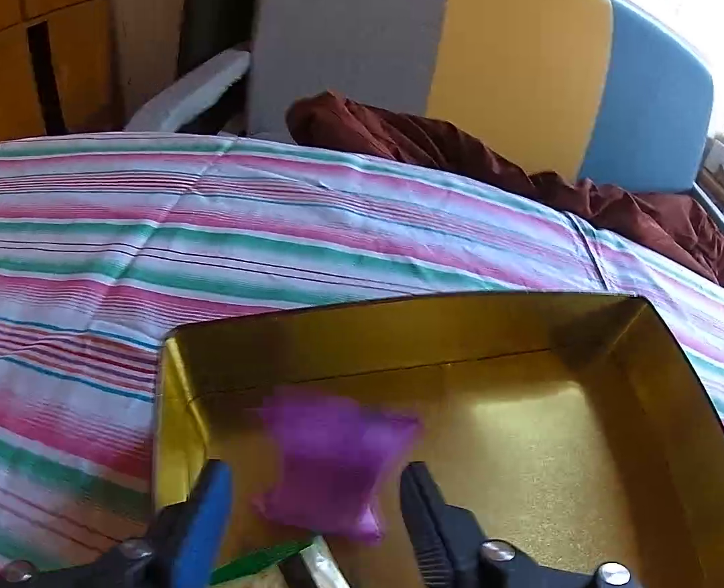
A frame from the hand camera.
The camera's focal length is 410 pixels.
For this photo, is the spot at (x=629, y=223) or the spot at (x=84, y=260) closer to the camera?
The spot at (x=84, y=260), I think.
Say the depth of the spot at (x=484, y=155). (in cm)
The spot at (x=484, y=155) sits about 45.2 cm away.
How far is the spot at (x=417, y=396) from me, looking through this camera in cm?
Roughly 20.2 cm.
As seen in the photo, which lies farther from the camera: the spot at (x=78, y=47) or the spot at (x=512, y=340)?
The spot at (x=78, y=47) is the farther one.
From the viewpoint of this shot, is the spot at (x=254, y=116) under 200 cm away?
yes
Work out how far the spot at (x=484, y=155) is from the spot at (x=84, y=260). (in cm)
Straight line: 41.9 cm.
